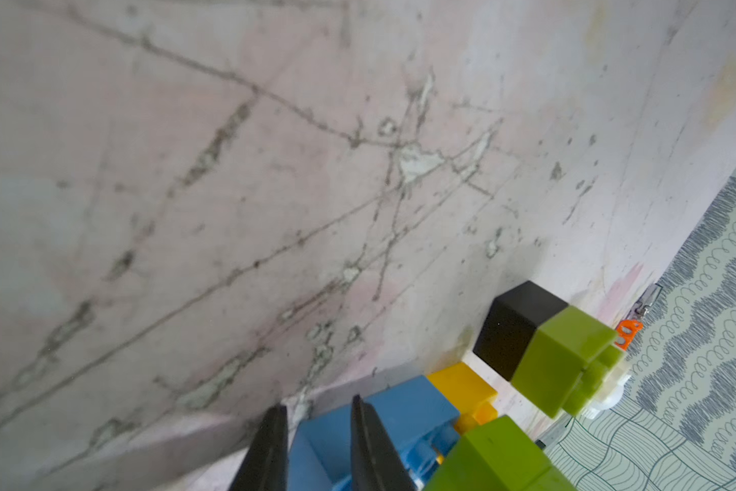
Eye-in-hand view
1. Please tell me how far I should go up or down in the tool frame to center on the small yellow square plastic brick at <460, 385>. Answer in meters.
down: 0.032
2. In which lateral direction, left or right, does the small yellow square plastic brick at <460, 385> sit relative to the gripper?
right
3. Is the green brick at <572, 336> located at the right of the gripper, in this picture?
Yep
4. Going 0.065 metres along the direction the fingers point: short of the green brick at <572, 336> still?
Nope
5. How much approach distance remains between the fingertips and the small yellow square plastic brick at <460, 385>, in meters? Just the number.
0.040
